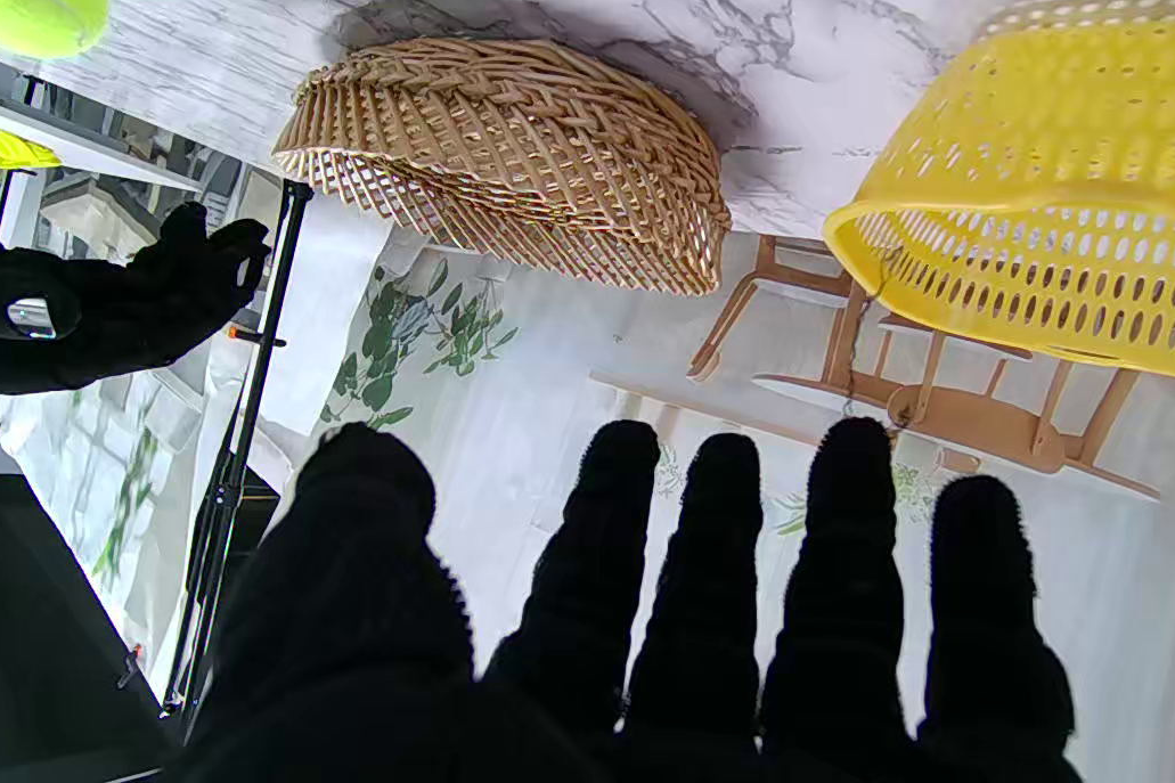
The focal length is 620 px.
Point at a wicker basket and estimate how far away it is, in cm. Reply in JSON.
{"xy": [505, 155], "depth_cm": 26.4}
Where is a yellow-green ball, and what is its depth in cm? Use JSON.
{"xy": [25, 3], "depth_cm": 29.2}
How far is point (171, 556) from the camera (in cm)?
145.2
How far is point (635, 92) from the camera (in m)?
0.282
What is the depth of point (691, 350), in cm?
80.0
